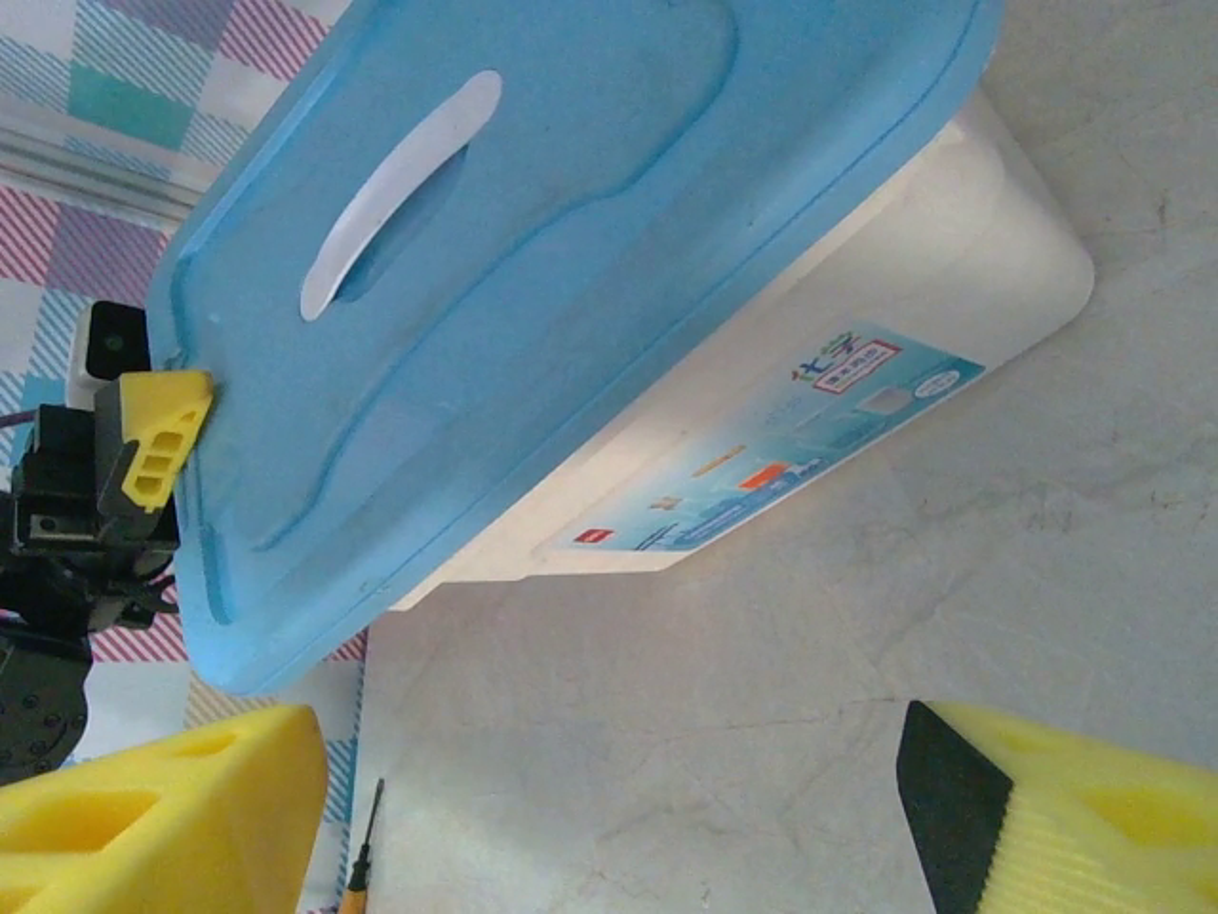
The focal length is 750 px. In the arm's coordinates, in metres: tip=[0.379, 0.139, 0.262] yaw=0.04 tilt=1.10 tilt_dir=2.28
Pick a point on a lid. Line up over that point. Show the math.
Lid: pixel (571, 248)
Going straight down, the gripper lands at: (1201, 710)
Gap right in the image ≈ -0.063 m
Gap up in the image ≈ 0.122 m
Image right, in the arm's axes = (cos(yaw), sin(yaw)) = (cos(0.04), sin(0.04)) = (0.999, 0.040)
Image up, in the arm's axes = (-sin(yaw), cos(yaw)) = (-0.040, 0.999)
Move = gap right × image right + gap up × image up = -0.063 × (0.999, 0.040) + 0.122 × (-0.040, 0.999) = (-0.068, 0.119) m
Goal = tip + move = (0.379, 0.139) + (-0.068, 0.119) = (0.311, 0.258) m
Length of the move = √((-0.068)² + 0.119²) = 0.137 m
Lined up before moving (within 0.02 m)? 0.137 ≥ 0.02, so no
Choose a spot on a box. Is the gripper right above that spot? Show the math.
Box: pixel (914, 286)
Going straight down, the gripper lands at: (1201, 710)
Gap right in the image ≈ -0.020 m
Gap up in the image ≈ 0.126 m
Image right, in the arm's axes = (cos(yaw), sin(yaw)) = (cos(0.04), sin(0.04)) = (0.999, 0.040)
Image up, in the arm's axes = (-sin(yaw), cos(yaw)) = (-0.040, 0.999)
Move = gap right × image right + gap up × image up = -0.020 × (0.999, 0.040) + 0.126 × (-0.040, 0.999) = (-0.025, 0.125) m
Goal = tip + move = (0.379, 0.139) + (-0.025, 0.125) = (0.354, 0.264) m
Length of the move = √((-0.025)² + 0.125²) = 0.127 m
Lined up (within 0.02 m)? 0.127 ≥ 0.02, so no
